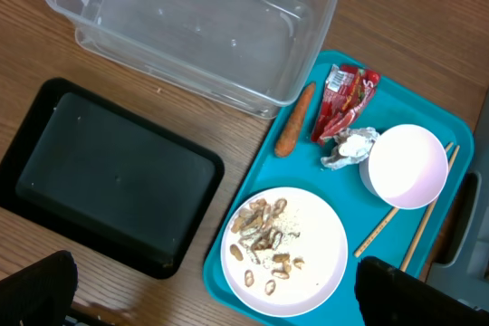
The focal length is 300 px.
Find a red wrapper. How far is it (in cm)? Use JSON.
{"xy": [352, 81], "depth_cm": 43.7}
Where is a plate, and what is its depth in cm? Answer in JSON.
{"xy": [303, 291], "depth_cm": 43.6}
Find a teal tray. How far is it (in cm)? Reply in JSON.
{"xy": [396, 108], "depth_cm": 46.1}
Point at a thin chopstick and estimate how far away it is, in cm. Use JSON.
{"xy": [455, 154], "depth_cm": 46.3}
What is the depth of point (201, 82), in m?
0.41
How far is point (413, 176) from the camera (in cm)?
43.9
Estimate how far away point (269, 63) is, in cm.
44.7
